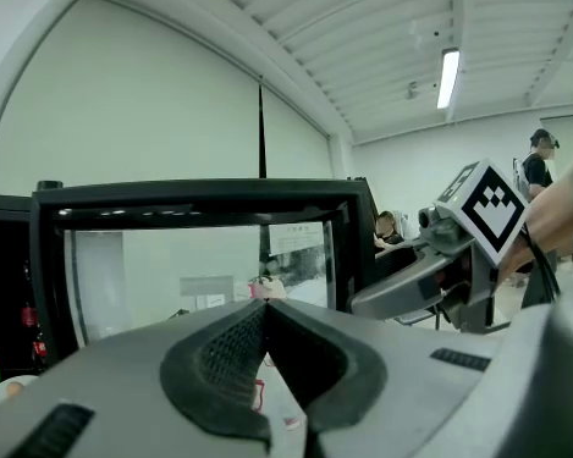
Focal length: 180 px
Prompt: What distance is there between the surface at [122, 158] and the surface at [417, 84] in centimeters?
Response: 370 centimetres.

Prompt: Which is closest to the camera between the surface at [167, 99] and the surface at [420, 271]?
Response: The surface at [420, 271].

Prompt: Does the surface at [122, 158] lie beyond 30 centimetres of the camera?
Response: Yes.

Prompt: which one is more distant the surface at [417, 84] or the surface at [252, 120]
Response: The surface at [417, 84].

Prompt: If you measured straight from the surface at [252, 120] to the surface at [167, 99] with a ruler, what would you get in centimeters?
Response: 82 centimetres.

